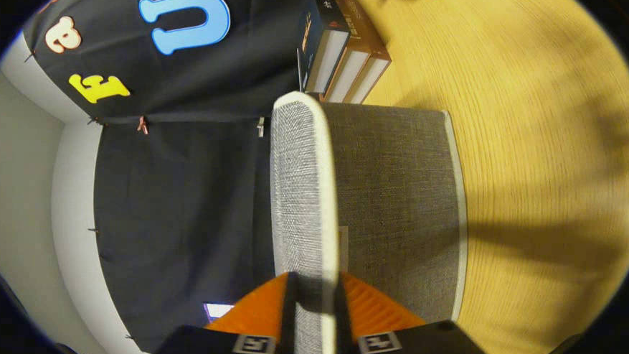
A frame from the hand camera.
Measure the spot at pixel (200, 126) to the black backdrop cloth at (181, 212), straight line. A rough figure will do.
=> 54 cm
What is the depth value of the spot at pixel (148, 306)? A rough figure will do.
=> 90 cm
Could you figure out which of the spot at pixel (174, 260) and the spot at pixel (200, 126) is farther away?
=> The spot at pixel (200, 126)
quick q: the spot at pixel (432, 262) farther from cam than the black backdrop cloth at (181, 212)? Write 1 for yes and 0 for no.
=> 0
